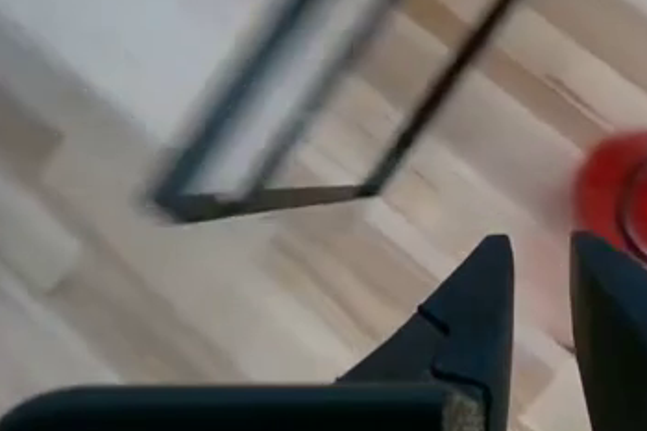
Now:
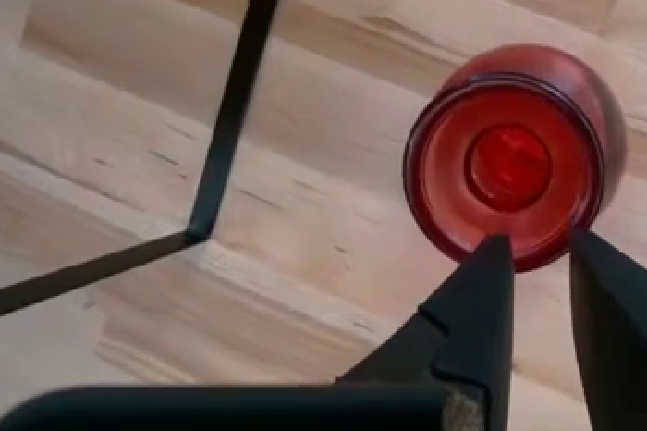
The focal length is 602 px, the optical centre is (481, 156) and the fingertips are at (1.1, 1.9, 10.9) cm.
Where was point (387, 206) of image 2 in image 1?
[517, 210]
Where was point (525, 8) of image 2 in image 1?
out of view
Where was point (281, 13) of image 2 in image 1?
[487, 55]
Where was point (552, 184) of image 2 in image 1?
out of view
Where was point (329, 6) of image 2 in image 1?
[523, 61]
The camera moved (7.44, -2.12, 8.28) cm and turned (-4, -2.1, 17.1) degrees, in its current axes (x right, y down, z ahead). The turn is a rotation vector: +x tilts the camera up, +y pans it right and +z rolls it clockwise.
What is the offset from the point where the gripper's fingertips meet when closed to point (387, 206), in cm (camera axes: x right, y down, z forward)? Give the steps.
Match in image 1: (517, 210)
Lens distortion: small
Without the rotation = (517, 210) rotated by (4, 2.1, -17.1) degrees = (547, 152)
Disparity in x = 547 − 387 = 160 px
Pixels from centre = 547 − 481 = 66 px
Depth = (focal length × move right − pixels from centre × move ahead) ÷ disparity = (602 × 7.44 − 66 × 8.28) ÷ 160 = (4478.88 − 546.48) ÷ 160 = 3932.4 ÷ 160 = 24.6 cm
Right of the camera = (x − centre x) × depth ÷ focal length = (387 − 481) × 24.6 ÷ 602 = -3.8 cm
Down from the camera = (y − centre y) × depth ÷ focal length = (206 − 156) × 24.6 ÷ 602 = 2.0 cm
From the fingertips = (right, down, depth) − fingertips = (-3.8, 2.0, 24.6) − (1.1, 1.9, 10.9) = (-4.9, 0.1, 13.7) cm
Between the fingers? no
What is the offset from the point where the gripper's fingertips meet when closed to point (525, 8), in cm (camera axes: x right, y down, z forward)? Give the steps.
Match in image 1: out of view, so can't triangulate
Estimated depth ≈ 22.5 cm
Right of the camera = (x − centre x) × depth ÷ focal length = (525 − 481) × 22.5 ÷ 602 = 1.6 cm
Down from the camera = (y − centre y) × depth ÷ focal length = (8 − 156) × 22.5 ÷ 602 = -5.5 cm
From the fingertips = (right, down, depth) − fingertips = (1.6, -5.5, 22.5) − (1.1, 1.9, 10.9) = (0.5, -7.4, 11.6) cm
Between the fingers? no
